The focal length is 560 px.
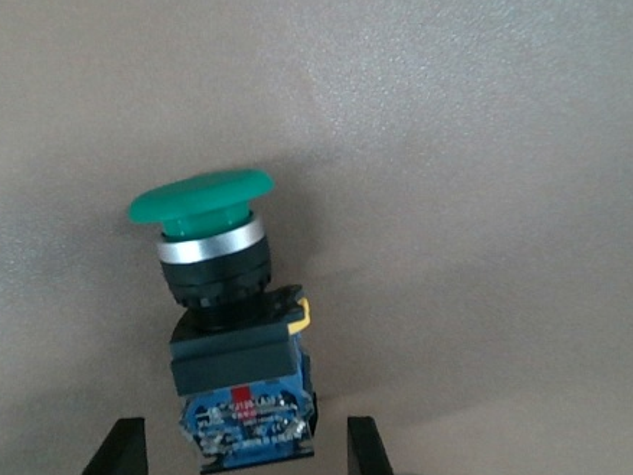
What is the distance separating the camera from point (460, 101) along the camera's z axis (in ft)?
0.527

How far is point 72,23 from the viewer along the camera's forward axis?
153 mm

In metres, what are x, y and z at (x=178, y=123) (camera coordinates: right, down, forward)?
(-0.040, -0.033, 0.159)

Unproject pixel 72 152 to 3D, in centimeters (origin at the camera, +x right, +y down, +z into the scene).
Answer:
(-7.2, -2.5, 16.0)

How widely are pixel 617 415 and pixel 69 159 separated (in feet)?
0.609

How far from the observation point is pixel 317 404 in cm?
17.6

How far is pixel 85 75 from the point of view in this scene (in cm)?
15.6

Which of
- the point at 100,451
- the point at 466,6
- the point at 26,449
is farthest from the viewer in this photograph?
the point at 26,449

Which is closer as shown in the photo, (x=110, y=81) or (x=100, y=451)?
(x=100, y=451)

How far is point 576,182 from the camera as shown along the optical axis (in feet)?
0.544

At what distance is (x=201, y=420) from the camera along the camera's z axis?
0.469 feet

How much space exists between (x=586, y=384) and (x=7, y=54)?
19.9 centimetres

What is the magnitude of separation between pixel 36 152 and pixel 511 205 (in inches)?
5.53

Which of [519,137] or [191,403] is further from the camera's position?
[519,137]

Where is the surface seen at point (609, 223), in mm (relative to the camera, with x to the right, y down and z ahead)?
(86, -4, 168)

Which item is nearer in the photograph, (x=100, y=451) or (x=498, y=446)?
(x=100, y=451)

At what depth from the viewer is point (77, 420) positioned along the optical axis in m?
0.175

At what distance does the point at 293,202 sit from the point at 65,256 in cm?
7.1

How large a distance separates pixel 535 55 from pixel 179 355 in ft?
0.415

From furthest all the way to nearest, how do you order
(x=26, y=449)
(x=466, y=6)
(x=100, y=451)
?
(x=26, y=449), (x=466, y=6), (x=100, y=451)

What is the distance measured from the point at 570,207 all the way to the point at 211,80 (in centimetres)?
11.0

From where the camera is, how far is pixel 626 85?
0.161 metres

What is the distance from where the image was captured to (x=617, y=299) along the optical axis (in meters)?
0.173
